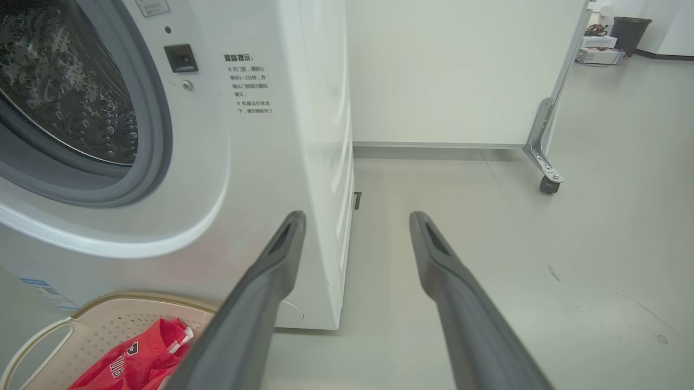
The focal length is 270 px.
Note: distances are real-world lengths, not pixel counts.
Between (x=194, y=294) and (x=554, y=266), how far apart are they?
2.338ft

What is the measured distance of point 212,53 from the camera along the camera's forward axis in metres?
0.192

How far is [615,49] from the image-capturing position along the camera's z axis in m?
1.945

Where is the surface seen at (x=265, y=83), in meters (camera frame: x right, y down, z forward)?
(-0.062, -0.085, 0.204)

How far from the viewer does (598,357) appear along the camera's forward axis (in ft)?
1.383

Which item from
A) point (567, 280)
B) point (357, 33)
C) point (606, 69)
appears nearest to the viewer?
point (567, 280)

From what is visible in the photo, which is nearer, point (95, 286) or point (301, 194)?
point (301, 194)

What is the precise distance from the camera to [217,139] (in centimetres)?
25.2

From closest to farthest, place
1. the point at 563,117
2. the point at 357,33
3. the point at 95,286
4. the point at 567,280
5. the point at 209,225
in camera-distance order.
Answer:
the point at 209,225 < the point at 95,286 < the point at 567,280 < the point at 357,33 < the point at 563,117

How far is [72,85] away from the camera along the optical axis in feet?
1.496

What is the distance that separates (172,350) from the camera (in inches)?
15.65

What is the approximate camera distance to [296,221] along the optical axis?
3.69 inches

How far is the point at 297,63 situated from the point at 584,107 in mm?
1624

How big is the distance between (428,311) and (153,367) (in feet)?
1.518

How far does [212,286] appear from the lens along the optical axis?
1.288ft

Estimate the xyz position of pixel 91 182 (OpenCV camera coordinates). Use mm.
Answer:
(-333, -14, 335)

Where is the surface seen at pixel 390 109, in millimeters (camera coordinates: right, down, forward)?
(140, -270, 849)

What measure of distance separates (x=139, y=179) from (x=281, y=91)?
0.686 feet

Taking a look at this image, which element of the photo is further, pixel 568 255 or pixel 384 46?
pixel 384 46

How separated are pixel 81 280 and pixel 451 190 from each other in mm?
865

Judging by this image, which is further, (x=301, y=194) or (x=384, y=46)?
(x=384, y=46)

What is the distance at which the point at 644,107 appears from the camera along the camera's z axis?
1.218m

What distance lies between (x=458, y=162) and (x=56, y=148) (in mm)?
986
